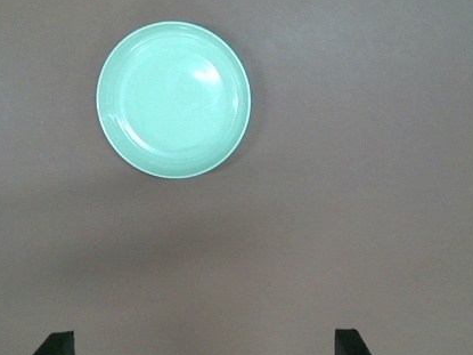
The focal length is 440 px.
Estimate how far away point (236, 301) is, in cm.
64.2
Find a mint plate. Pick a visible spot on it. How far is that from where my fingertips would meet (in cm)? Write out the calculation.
Where the fingertips would meet: at (204, 338), depth: about 16.4 cm
Mint plate: at (172, 99), depth: about 58.8 cm
Ahead = object depth - fingertip depth = 58.8 - 16.4 = 42.4 cm
Right of the fingertips: about -7.1 cm
Down from the fingertips: about -16.3 cm
Total distance = sqrt(ahead^2 + right^2 + down^2) = sqrt(42.4^2 + (-7.1)^2 + (-16.3)^2) = 46.0 cm
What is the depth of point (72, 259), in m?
0.635
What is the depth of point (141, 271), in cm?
63.6
